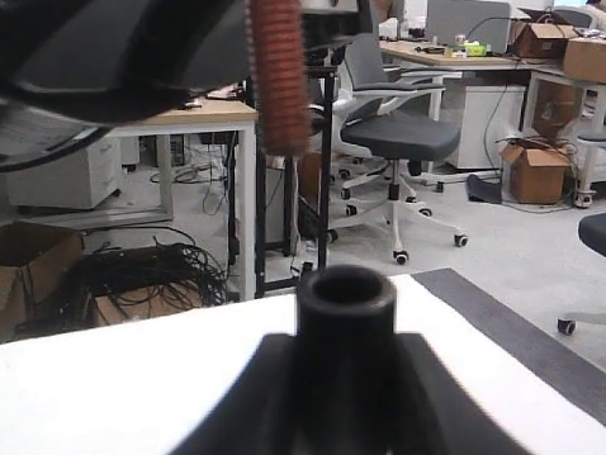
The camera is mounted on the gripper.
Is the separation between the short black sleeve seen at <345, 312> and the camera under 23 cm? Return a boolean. True
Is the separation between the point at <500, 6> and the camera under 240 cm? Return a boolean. False
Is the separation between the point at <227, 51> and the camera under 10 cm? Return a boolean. False
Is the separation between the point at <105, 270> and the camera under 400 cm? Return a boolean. True
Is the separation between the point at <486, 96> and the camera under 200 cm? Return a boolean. False
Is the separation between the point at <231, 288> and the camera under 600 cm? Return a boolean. True
